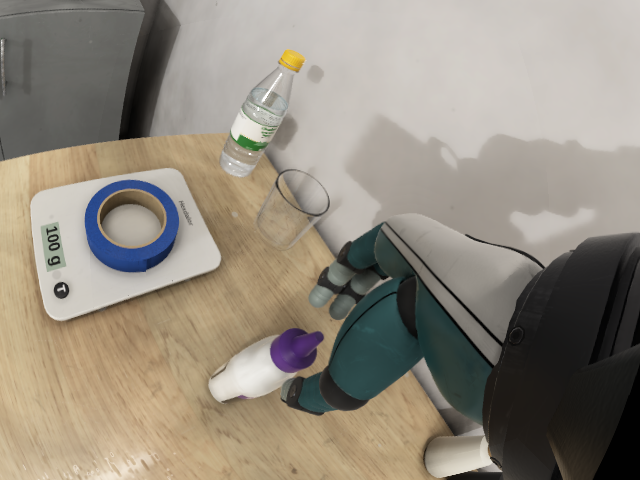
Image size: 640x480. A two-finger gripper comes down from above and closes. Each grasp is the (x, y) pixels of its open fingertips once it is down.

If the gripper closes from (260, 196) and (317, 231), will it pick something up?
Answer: Yes

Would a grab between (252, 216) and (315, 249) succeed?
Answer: No

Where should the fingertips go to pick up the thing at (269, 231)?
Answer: [[267, 185], [319, 224]]

